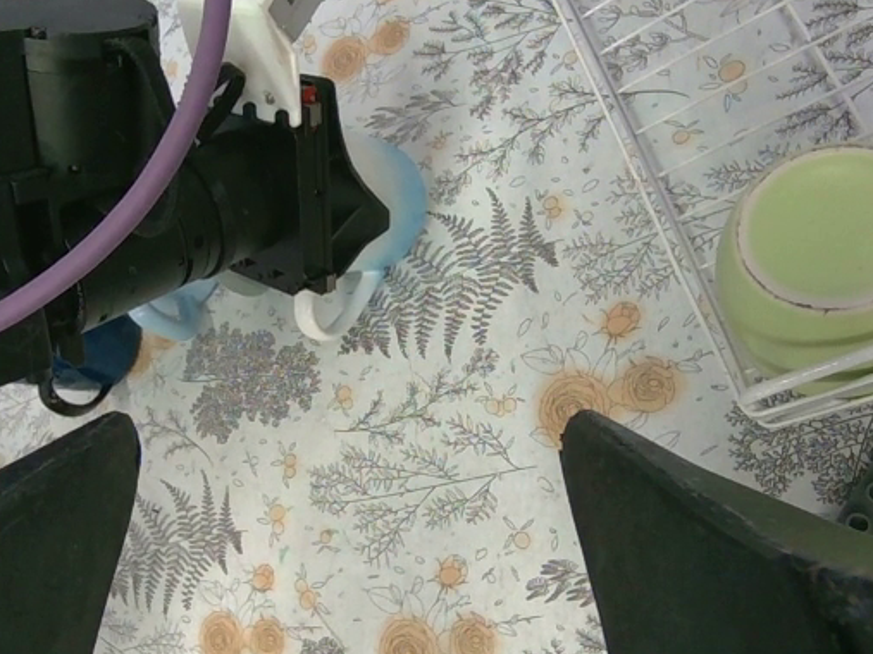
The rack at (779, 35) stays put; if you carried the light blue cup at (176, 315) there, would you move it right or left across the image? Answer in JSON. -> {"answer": "right"}
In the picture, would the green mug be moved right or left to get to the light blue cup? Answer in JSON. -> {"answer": "left"}
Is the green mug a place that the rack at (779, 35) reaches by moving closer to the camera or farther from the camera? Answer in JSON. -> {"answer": "closer"}
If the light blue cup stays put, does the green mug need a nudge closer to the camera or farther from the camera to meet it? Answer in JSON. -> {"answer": "farther"}
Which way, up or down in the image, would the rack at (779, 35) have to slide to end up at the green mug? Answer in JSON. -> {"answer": "down"}
